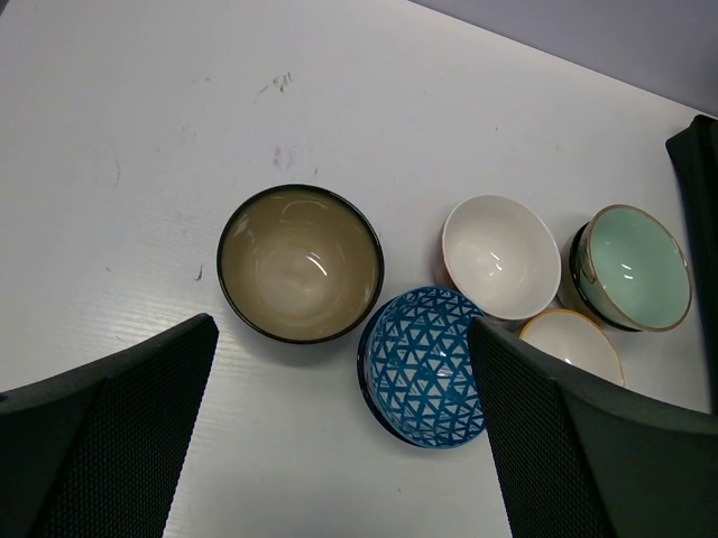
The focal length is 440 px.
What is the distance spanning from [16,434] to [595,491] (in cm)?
8.9

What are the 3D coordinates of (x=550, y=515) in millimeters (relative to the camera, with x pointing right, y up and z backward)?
(38, -48, -85)

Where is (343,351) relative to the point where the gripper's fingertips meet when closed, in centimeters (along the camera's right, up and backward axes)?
(-0.6, -5.1, -22.8)

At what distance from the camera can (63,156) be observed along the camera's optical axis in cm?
36.1

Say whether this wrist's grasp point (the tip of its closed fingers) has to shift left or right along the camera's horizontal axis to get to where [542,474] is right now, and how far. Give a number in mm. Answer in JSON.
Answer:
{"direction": "right", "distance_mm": 43}

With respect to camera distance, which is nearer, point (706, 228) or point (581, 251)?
point (581, 251)

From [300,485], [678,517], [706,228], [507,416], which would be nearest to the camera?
[678,517]

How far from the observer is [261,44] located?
0.446 m

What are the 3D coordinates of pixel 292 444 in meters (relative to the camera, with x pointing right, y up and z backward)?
(-0.051, -0.136, -0.345)

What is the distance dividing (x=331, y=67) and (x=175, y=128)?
0.174 metres

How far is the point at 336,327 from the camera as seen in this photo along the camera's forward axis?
0.329 metres

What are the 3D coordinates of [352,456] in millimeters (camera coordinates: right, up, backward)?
(-4, -150, -355)

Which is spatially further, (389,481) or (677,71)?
(677,71)

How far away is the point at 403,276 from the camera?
41.4cm

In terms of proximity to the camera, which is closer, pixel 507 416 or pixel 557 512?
pixel 557 512

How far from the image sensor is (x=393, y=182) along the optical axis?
0.440 m

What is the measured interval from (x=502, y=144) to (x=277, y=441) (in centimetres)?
38.9

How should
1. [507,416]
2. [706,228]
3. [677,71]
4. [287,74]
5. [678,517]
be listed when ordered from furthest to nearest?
[677,71]
[706,228]
[287,74]
[507,416]
[678,517]

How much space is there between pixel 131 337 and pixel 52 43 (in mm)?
278

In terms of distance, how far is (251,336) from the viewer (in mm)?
361

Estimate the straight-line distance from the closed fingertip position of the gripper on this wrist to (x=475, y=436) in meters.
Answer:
0.218

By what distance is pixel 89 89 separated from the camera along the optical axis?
0.384 m

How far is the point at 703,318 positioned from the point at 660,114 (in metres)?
0.283

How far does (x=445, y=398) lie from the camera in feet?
1.187

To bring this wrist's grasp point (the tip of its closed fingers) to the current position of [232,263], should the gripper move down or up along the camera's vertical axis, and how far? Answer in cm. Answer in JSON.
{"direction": "up", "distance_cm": 2.4}

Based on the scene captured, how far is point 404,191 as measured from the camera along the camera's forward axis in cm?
44.2

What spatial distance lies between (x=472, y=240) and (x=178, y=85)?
315mm
